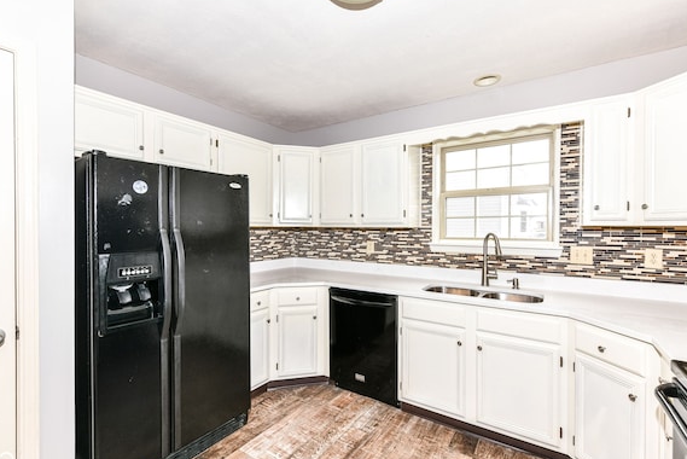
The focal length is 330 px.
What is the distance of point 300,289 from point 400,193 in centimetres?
117

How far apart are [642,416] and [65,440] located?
2.56 meters

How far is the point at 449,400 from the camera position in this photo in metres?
2.21

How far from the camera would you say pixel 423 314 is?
232 cm

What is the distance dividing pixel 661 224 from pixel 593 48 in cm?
113

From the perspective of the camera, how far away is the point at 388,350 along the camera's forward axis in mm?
2475

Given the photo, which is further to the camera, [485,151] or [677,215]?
[485,151]

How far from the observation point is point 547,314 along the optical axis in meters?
1.88

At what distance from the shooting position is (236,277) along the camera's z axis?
7.09ft

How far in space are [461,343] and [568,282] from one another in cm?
90

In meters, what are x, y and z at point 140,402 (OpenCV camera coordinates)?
(-1.03, 0.88, 1.71)

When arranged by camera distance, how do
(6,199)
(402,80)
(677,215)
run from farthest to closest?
(402,80) > (677,215) > (6,199)

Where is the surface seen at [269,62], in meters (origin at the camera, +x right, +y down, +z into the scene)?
(-0.49, -1.12, 2.22)

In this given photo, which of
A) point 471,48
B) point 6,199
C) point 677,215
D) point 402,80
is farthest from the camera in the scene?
point 402,80

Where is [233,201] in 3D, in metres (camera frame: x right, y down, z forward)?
(-0.70, -0.18, 2.15)

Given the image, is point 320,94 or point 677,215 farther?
point 320,94

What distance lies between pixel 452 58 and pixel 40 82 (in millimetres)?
2179

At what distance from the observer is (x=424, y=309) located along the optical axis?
7.59 ft

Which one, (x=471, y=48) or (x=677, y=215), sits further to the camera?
(x=471, y=48)

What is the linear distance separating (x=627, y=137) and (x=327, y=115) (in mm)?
2360

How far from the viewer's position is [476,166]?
2.78 metres

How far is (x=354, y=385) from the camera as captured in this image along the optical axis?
8.71ft

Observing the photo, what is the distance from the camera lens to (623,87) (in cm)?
215
